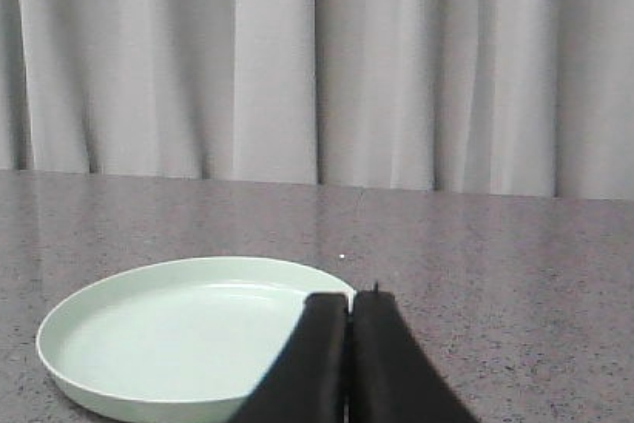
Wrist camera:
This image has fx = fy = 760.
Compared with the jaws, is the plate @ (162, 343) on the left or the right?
left

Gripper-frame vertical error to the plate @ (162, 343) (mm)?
down by 191

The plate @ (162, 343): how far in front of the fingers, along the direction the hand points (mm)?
272

